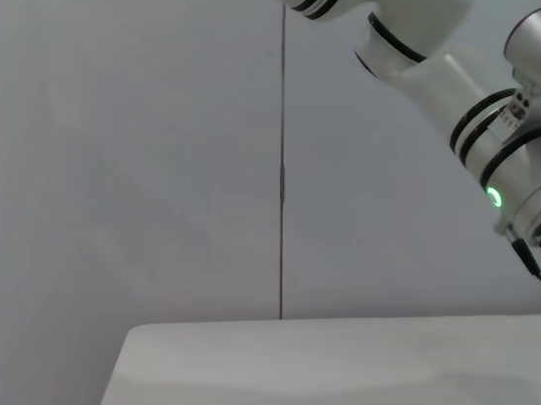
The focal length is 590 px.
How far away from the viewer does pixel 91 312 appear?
0.74m

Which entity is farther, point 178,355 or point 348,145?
point 348,145

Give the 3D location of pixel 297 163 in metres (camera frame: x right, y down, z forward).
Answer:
(0.033, -0.049, 0.746)

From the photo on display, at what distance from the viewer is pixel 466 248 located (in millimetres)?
788

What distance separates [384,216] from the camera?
76.9cm

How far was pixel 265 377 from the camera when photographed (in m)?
0.58

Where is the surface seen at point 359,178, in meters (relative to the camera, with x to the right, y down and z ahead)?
(0.114, -0.030, 0.759)

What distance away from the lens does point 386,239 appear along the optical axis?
0.77 meters

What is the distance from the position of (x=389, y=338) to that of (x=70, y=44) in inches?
19.82

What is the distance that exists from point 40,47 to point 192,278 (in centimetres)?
33.0

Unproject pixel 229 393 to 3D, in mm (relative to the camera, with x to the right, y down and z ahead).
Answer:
(-37, 173, 541)

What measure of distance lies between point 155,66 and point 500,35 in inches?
17.11

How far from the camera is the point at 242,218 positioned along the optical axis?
0.75 meters

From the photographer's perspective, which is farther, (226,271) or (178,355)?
(226,271)

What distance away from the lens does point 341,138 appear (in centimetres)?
74.9

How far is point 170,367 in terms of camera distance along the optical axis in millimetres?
604

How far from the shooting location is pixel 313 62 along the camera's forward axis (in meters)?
0.73

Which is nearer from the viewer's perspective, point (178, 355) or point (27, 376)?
point (178, 355)

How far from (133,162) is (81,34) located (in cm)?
15.9

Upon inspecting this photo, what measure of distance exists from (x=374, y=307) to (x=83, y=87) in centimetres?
45.6

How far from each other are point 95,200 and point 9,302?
0.538 feet
